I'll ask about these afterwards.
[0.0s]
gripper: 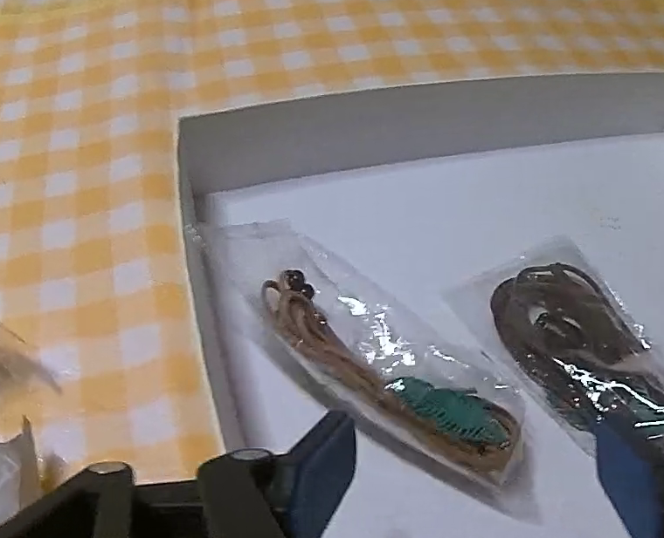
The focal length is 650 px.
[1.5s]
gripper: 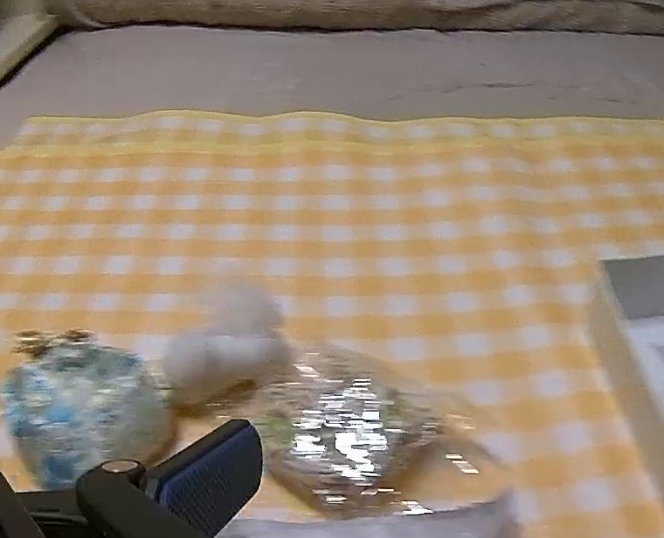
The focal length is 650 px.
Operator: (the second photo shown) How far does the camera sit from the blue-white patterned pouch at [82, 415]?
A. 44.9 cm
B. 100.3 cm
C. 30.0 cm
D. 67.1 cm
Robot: C.
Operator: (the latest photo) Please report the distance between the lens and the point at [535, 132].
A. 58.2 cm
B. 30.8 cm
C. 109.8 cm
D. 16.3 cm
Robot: A.
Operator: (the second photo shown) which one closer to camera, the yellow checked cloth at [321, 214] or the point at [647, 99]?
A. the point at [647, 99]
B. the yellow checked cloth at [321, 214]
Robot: B.
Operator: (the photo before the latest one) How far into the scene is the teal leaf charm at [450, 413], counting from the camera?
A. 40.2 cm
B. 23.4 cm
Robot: B.
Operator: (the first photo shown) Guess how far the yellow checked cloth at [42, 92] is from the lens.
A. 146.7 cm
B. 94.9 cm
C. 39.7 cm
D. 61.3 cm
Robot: C.
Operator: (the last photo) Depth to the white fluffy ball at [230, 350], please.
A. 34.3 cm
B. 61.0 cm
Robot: A.
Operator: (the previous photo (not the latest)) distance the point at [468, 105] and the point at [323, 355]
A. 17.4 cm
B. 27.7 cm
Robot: A.
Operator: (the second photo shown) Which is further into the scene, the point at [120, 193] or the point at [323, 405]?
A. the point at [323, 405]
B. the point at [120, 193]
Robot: B.
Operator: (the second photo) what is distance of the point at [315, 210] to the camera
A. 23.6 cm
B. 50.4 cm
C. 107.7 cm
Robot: B.
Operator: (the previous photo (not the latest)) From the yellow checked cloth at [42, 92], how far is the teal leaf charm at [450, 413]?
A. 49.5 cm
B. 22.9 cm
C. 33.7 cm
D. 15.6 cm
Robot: C.
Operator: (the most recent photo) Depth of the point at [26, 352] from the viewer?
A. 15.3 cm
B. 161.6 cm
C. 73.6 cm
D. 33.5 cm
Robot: D.
